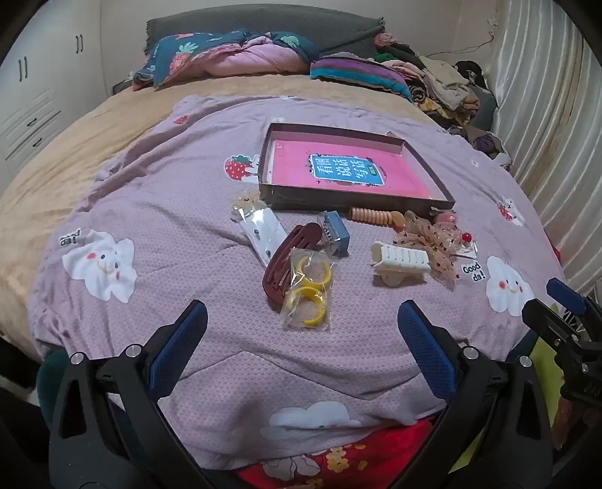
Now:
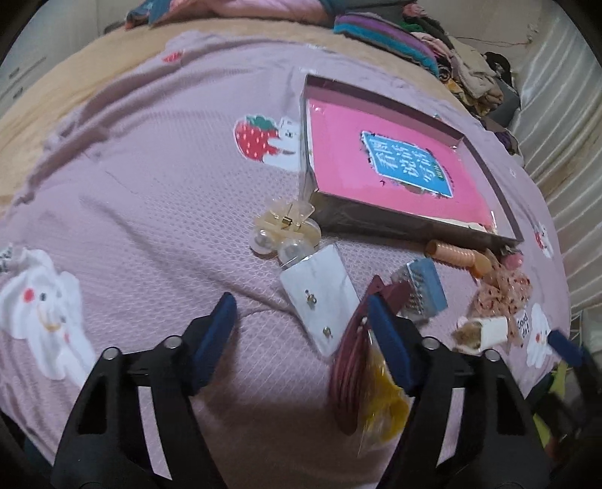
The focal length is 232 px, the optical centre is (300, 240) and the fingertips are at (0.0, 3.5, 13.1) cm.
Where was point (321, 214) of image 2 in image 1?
[266, 197]
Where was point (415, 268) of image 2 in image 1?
[323, 216]
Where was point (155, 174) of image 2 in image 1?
[177, 190]
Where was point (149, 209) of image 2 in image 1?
[176, 204]
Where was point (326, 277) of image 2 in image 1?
[266, 223]
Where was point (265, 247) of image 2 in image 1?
[237, 215]
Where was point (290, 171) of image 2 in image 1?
[256, 183]
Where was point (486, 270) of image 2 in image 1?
[403, 222]
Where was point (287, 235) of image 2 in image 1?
[247, 206]
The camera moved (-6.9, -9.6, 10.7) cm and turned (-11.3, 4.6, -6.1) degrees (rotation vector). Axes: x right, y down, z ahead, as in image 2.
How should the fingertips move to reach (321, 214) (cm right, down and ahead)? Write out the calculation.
Same point in image 1: (266, 197)
Lens distortion: small
With the camera's turn undone = (266, 197) rotated by (11.3, -4.6, 6.1) degrees = (252, 141)
Disparity in y = 141 - 214 = -73 px
Pixels from centre = 141 - 240 = -99 px
Depth = (focal length * move down - pixels from centre * move ahead) / disparity = (232 * (-9.6) - (-99) * 10.7) / (-73) = (-2227.2 - (-1059.3)) / (-73) = -1167.9 / (-73) = 16.0 cm
Right of the camera = (x - centre x) * depth / focal length = (321 - 300) * 16.0 / 232 = 1.4 cm
Down from the camera = (y - centre y) * depth / focal length = (214 - 240) * 16.0 / 232 = -1.8 cm
From the fingertips = (right, down, depth) - fingertips = (1.4, -1.8, 16.0) - (0.0, 3.5, 13.1) = (1.4, -5.3, 2.9) cm
If I closed now, would that point be between the fingertips? no
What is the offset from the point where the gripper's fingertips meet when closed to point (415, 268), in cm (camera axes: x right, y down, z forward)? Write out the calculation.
Same point in image 1: (323, 216)
Lens distortion: too large to triangulate
Depth by eye: about 14.8 cm
Right of the camera: about 8.1 cm
Down from the camera: about 2.0 cm
From the fingertips = (right, down, depth) - fingertips = (8.1, 2.0, 14.8) - (0.0, 3.5, 13.1) = (8.1, -1.5, 1.7) cm
If I closed now, would that point be between the fingertips? no
